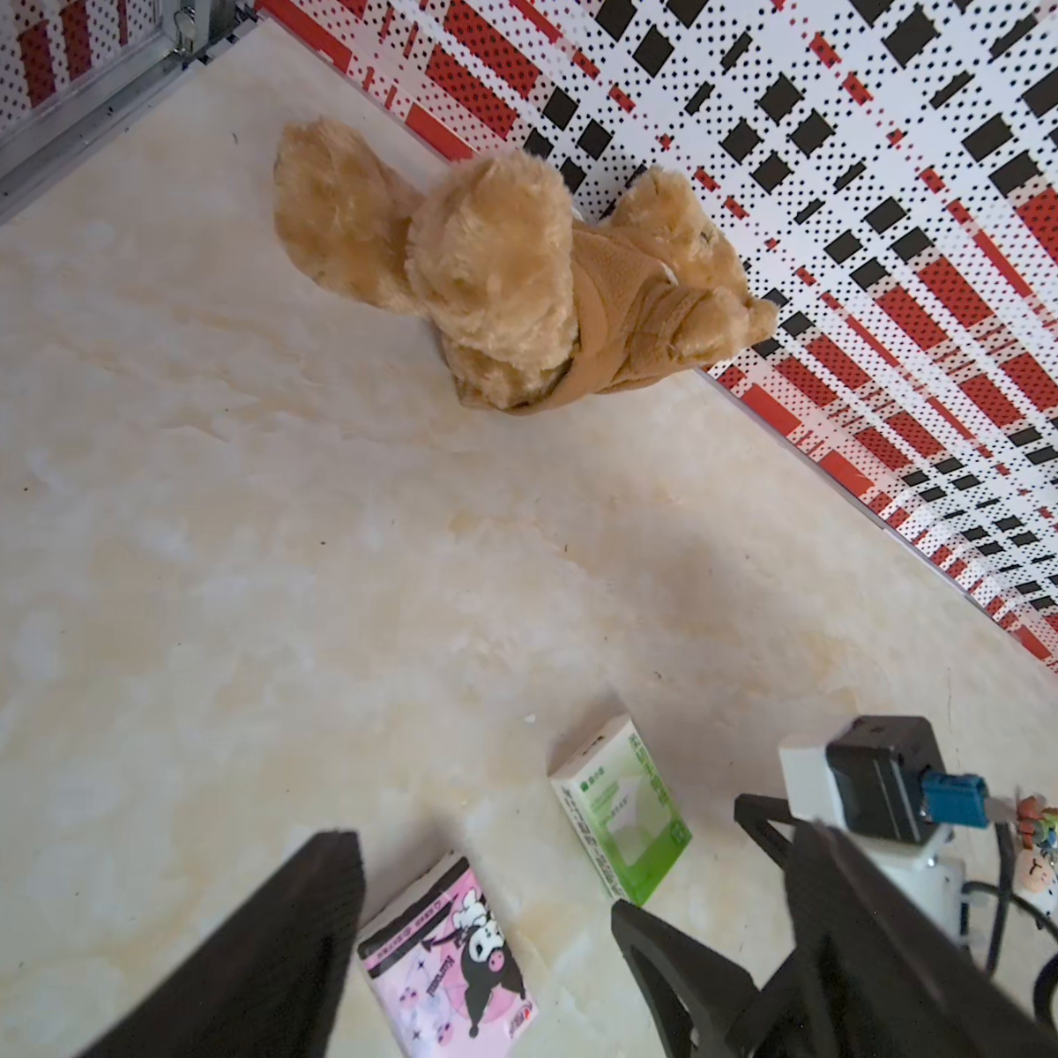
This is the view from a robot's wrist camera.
The green-and-white pack at x=607, y=784 and the pink pack at x=437, y=960 are 110 mm apart.
The green-and-white pack at x=607, y=784 measures 55 mm across.
Between the brown plush bear at x=626, y=295 and the pink pack at x=437, y=960, the one that lies farther from the camera is the brown plush bear.
